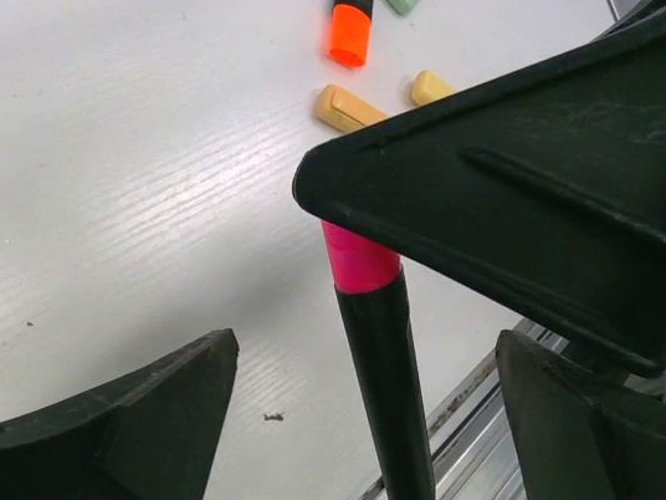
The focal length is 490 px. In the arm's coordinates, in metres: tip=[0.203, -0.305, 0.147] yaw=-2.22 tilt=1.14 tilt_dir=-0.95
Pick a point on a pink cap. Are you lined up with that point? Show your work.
Pink cap: pixel (365, 266)
Where the gripper would land if lowered straight down: (365, 338)
Offset right in the picture ≈ -0.021 m
Offset up in the picture ≈ 0.014 m
Picture right, in the arm's axes = (cos(yaw), sin(yaw)) = (cos(-2.22), sin(-2.22)) = (-0.605, -0.797)
Picture up, in the arm's axes = (-sin(yaw), cos(yaw)) = (0.797, -0.605)
Move = offset right × picture right + offset up × picture up = -0.021 × (-0.605, -0.797) + 0.014 × (0.797, -0.605) = (0.024, 0.008) m
Goal = tip + move = (0.203, -0.305) + (0.024, 0.008) = (0.227, -0.297) m
Distance to move = √(0.024² + 0.008²) = 0.025 m
Lined up (within 0.02 m)? 0.025 ≥ 0.02, so no
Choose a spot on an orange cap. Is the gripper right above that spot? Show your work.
Orange cap: pixel (349, 36)
Where the gripper would land if lowered straight down: (365, 338)
Offset right in the picture ≈ 0.055 m, ignoring height (the point only appears left of the landing spot because of the viewpoint)
Offset up in the picture ≈ 0.199 m
Picture right, in the arm's axes = (cos(yaw), sin(yaw)) = (cos(-2.22), sin(-2.22)) = (-0.605, -0.797)
Picture up, in the arm's axes = (-sin(yaw), cos(yaw)) = (0.797, -0.605)
Move = offset right × picture right + offset up × picture up = 0.055 × (-0.605, -0.797) + 0.199 × (0.797, -0.605) = (0.125, -0.164) m
Goal = tip + move = (0.203, -0.305) + (0.125, -0.164) = (0.328, -0.469) m
Distance to move = √(0.125² + (-0.164)²) = 0.206 m
Lined up (within 0.02 m)? 0.206 ≥ 0.02, so no
